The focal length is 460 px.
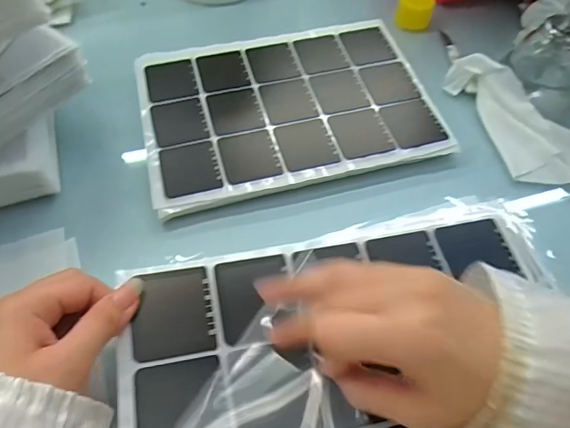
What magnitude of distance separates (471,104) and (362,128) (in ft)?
0.40

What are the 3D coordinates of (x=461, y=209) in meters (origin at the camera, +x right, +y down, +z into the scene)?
(0.134, -0.004, 0.347)

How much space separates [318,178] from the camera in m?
0.40

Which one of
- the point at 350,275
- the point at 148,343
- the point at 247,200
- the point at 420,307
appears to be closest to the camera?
the point at 420,307

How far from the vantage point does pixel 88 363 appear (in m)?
0.24

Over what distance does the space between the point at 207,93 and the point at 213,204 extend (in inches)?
5.10

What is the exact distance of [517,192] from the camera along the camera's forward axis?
1.324 ft

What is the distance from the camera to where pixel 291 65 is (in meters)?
0.48

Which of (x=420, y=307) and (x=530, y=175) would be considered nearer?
(x=420, y=307)

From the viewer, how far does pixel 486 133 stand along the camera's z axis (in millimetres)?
437

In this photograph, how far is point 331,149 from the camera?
41.1cm

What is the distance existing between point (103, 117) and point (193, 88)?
0.322ft

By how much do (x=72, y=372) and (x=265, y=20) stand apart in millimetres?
476

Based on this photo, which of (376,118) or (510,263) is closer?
(510,263)

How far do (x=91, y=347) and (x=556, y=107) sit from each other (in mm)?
470

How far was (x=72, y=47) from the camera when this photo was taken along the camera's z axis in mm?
381

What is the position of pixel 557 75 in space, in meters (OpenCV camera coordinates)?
(0.264, -0.134, 0.443)

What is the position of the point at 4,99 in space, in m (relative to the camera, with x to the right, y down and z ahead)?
(-0.216, -0.088, 0.352)

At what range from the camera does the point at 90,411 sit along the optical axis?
23.4cm

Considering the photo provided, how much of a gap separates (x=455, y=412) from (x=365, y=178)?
241mm

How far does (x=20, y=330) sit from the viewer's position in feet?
0.76

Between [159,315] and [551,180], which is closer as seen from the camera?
[159,315]

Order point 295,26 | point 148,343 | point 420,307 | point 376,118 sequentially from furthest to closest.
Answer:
1. point 295,26
2. point 376,118
3. point 148,343
4. point 420,307
